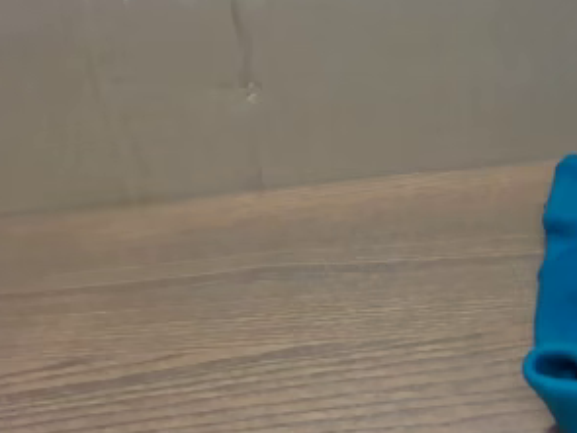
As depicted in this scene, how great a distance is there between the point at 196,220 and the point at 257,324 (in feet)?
0.635

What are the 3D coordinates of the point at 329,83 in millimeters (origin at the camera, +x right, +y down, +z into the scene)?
(39, -127, 606)

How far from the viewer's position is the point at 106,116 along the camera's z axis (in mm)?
636

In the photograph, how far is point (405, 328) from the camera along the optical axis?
41.7cm

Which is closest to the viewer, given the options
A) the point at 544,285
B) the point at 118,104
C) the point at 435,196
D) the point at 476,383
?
the point at 476,383

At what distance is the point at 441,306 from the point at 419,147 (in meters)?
0.233

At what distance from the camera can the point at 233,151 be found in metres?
0.642

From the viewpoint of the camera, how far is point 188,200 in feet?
2.167

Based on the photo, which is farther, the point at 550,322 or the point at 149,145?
the point at 149,145

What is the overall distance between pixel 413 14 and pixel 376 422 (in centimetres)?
37.9

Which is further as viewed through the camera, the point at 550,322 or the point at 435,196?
the point at 435,196

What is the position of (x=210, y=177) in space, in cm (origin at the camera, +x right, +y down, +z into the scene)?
(-8.1, -4.1, 65.5)

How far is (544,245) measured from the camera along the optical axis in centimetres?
47.5

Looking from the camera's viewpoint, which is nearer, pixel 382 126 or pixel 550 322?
pixel 550 322

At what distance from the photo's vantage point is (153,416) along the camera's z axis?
37.8cm

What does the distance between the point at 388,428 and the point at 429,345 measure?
0.241ft

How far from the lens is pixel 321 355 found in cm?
40.5

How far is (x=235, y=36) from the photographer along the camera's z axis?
0.594 metres

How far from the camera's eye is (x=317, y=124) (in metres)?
0.623

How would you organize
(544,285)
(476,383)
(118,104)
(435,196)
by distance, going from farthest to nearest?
(118,104) > (435,196) > (544,285) > (476,383)

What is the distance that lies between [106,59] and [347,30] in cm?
23.3

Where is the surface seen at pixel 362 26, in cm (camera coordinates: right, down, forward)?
(6.9, -17.5, 58.2)

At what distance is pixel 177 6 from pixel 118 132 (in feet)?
0.462
